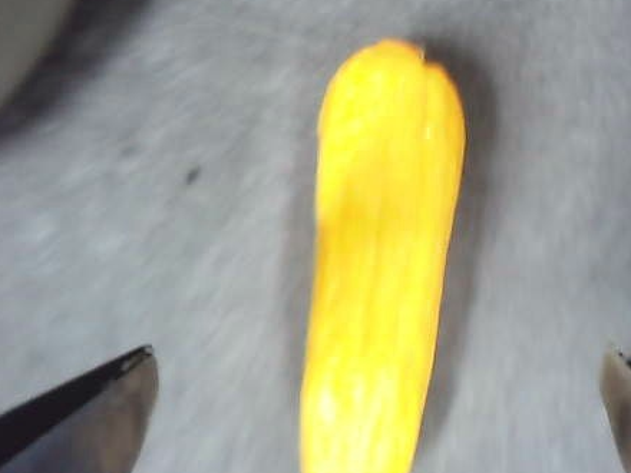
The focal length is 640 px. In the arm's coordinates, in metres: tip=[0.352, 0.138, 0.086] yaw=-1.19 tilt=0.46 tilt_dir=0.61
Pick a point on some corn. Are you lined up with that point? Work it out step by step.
Corn: at (376, 278)
Spot straight below the gripper: (407, 347)
Offset right in the image ≈ -0.009 m
Offset up in the image ≈ 0.019 m
Image right, in the arm's axes = (cos(yaw), sin(yaw)) = (cos(-1.19), sin(-1.19)) = (0.372, -0.928)
Image up, in the arm's axes = (-sin(yaw), cos(yaw)) = (0.928, 0.372)
Move = offset right × image right + offset up × image up = -0.009 × (0.372, -0.928) + 0.019 × (0.928, 0.372) = (0.014, 0.015) m
Goal = tip + move = (0.352, 0.138) + (0.014, 0.015) = (0.366, 0.153) m
Distance to move = √(0.014² + 0.015²) = 0.021 m
Lined up (within 0.02 m)? 0.021 ≥ 0.02, so no
